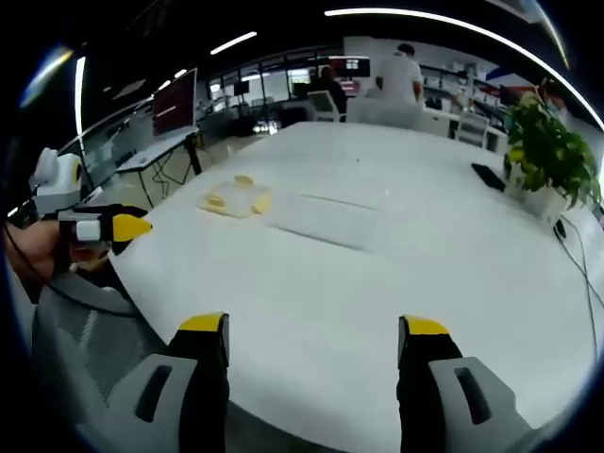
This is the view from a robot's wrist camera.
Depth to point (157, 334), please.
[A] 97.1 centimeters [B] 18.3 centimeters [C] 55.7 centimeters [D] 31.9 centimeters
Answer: [B] 18.3 centimeters
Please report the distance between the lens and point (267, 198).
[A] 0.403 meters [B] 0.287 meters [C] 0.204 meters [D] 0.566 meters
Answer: [A] 0.403 meters
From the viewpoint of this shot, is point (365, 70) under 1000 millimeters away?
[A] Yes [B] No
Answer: [B] No
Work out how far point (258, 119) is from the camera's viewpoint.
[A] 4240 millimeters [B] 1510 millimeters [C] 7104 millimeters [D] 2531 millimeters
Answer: [A] 4240 millimeters
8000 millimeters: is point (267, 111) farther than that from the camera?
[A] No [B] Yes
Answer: [A] No
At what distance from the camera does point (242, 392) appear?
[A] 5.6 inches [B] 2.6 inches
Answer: [A] 5.6 inches
